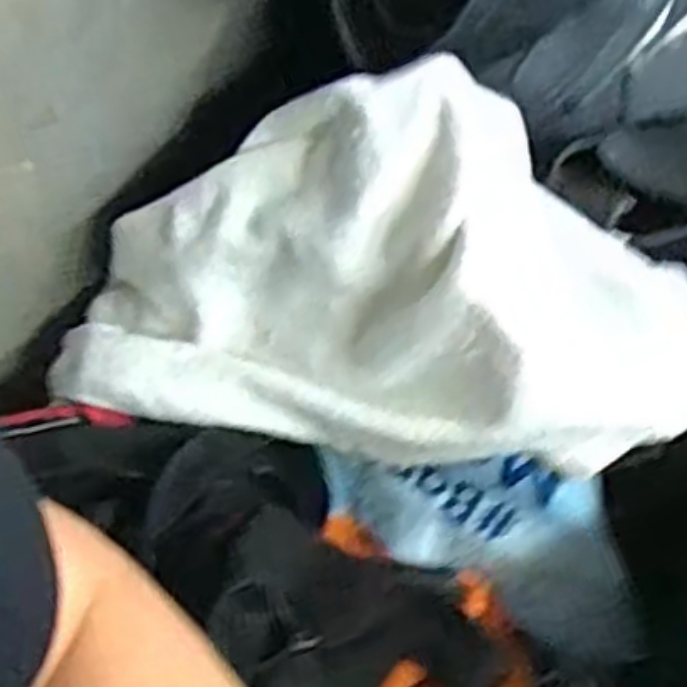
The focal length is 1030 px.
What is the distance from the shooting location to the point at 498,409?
54.0cm

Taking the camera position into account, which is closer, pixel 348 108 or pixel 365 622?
pixel 365 622

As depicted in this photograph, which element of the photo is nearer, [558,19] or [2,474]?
[2,474]

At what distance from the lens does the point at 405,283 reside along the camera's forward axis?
565 mm

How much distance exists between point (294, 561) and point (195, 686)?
0.531 feet

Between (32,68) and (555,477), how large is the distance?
0.36m

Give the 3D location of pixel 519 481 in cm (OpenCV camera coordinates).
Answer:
(9.7, 7.6, 58.0)

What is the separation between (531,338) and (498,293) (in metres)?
0.03

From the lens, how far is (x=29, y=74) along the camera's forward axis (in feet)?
1.81

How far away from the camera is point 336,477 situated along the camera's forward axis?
630 millimetres

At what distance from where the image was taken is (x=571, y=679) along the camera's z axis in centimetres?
58.7

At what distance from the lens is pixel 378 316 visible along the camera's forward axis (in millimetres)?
581

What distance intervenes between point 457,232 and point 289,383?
0.436 ft

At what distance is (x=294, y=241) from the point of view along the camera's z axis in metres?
0.58

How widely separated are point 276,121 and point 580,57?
223 mm

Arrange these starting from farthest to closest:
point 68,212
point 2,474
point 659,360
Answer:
1. point 68,212
2. point 659,360
3. point 2,474

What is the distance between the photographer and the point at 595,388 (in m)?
0.53

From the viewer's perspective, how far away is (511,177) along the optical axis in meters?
0.54

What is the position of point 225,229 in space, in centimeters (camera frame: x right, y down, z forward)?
(-6.9, -6.7, 59.9)

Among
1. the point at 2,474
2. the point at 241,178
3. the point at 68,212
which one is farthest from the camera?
the point at 68,212

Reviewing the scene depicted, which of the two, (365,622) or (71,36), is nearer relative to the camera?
(365,622)

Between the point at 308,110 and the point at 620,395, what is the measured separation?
23.0cm

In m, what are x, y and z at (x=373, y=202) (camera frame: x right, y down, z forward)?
(0.016, -0.075, 0.549)
